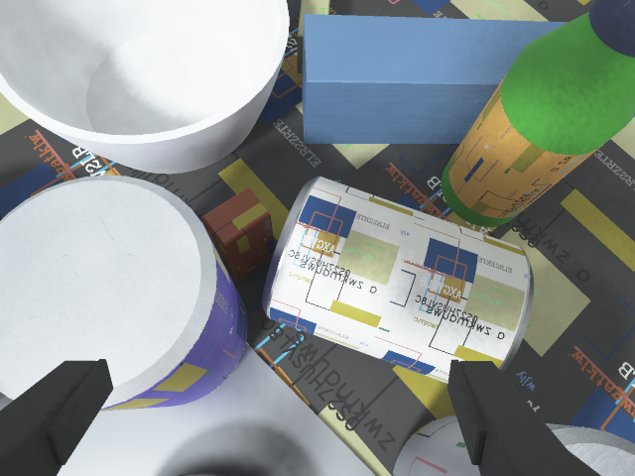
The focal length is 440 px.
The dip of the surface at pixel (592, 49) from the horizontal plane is 64 degrees.
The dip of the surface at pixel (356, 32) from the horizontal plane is 0 degrees.
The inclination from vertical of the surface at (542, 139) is 0 degrees.
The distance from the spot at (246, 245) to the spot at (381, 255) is 69 mm.
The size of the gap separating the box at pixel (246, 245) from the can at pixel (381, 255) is 10 mm.
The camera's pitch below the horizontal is 70 degrees.
